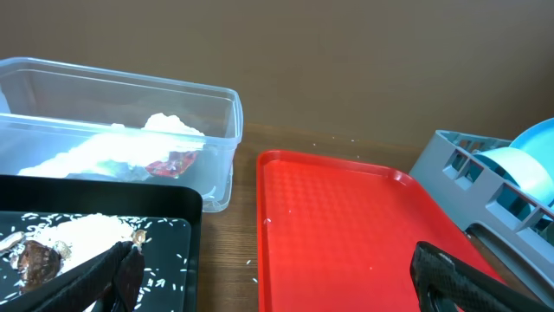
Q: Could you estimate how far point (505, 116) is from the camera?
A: Point (505, 116) lies at roughly 70.1 cm from the camera.
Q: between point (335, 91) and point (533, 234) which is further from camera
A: From the camera's viewpoint, the farther of point (335, 91) and point (533, 234) is point (335, 91).
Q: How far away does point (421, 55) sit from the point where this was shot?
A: The depth at point (421, 55) is 59.6 cm.
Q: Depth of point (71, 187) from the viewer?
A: The camera is separated from point (71, 187) by 29.0 cm.
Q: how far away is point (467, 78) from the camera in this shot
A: The estimated depth of point (467, 78) from the camera is 63.7 cm.
